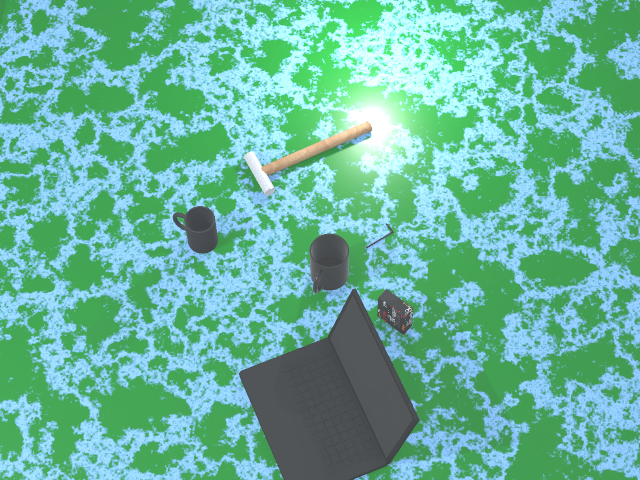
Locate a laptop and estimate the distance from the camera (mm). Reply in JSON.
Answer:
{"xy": [332, 402], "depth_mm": 3045}

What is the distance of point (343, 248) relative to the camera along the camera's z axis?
315.9cm

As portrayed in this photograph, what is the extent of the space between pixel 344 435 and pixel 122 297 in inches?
22.98

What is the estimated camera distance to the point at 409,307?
3.068 m

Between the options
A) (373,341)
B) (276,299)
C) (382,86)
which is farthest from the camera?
(382,86)

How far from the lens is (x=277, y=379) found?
3073 millimetres

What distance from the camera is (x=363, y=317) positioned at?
9.678 feet

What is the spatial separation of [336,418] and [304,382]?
10.6 cm

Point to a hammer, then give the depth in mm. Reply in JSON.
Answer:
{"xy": [300, 155], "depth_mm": 3329}

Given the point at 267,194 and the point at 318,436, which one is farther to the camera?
the point at 267,194

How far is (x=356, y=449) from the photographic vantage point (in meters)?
2.995

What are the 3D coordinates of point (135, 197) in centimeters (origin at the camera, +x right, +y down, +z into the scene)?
(-41.9, -9.7, 330.7)

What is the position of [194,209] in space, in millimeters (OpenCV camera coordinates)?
(-275, -67, 3187)

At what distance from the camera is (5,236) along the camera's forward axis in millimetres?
3260

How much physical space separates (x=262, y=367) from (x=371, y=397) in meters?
0.255

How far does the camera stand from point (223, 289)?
3.191m

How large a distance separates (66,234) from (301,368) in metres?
0.626

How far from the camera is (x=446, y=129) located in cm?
338.9

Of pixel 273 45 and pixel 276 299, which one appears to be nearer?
pixel 276 299
